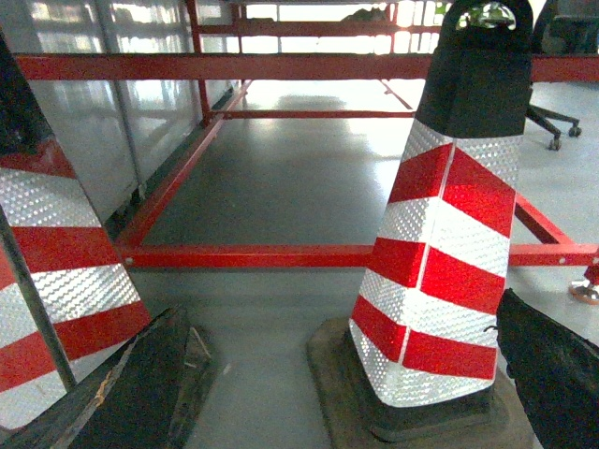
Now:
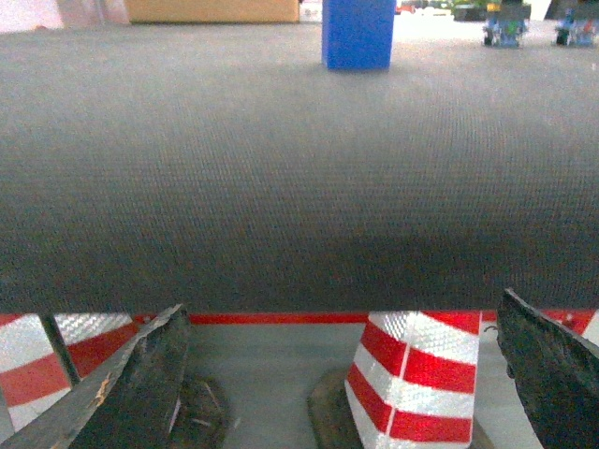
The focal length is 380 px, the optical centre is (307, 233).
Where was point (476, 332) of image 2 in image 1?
[508, 233]
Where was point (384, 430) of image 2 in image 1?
[396, 360]
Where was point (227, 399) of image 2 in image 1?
[215, 344]
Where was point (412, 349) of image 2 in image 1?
[432, 249]
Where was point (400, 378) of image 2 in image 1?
[417, 289]
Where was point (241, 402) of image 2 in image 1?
[231, 347]
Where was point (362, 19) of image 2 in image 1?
out of view
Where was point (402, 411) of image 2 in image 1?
[419, 332]
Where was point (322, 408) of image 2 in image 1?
[322, 352]
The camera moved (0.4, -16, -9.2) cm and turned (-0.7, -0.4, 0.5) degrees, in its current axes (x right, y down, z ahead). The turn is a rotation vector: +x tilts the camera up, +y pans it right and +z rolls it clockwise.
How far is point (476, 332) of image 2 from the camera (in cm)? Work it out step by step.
In image 1: (508, 233)
Lens distortion: small
Corrected for the turn = (508, 233) rotated by (0.7, 0.4, -0.5) degrees = (511, 227)
Disparity in y = 227 - 332 = -105 px
Pixels from centre = 227 - 233 = -6 px
Depth = (focal length * move down - pixels from centre * move ahead) / disparity = (380 * (-16) - (-6) * (-9.2)) / (-105) = (-6080 - 55.2) / (-105) = -6135.2 / (-105) = 58.4 cm
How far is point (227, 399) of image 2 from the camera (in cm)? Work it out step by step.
In image 1: (215, 344)
Lens distortion: small
Corrected for the turn = (215, 344) rotated by (0.7, 0.4, -0.5) degrees = (219, 340)
Disparity in y = 340 - 399 = -59 px
Pixels from centre = 340 - 233 = 107 px
Depth = (focal length * move down - pixels from centre * move ahead) / disparity = (380 * (-16) - 107 * (-9.2)) / (-59) = (-6080 - (-984.4)) / (-59) = -5095.6 / (-59) = 86.4 cm
